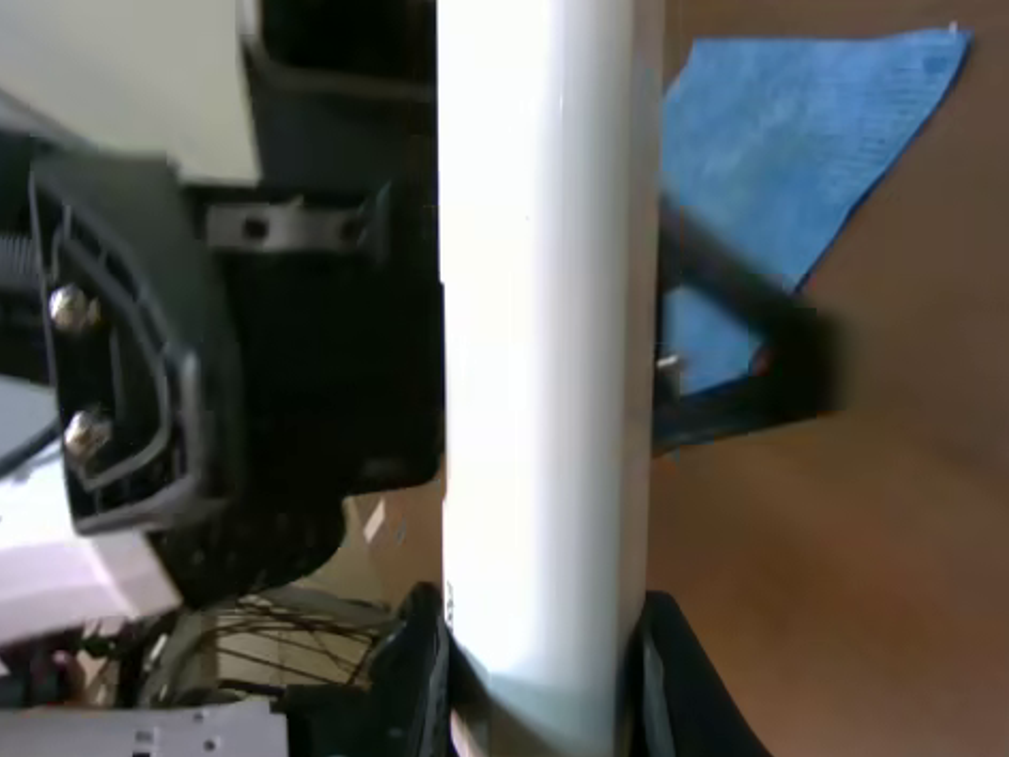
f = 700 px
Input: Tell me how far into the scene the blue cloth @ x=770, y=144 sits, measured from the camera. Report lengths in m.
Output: 0.529
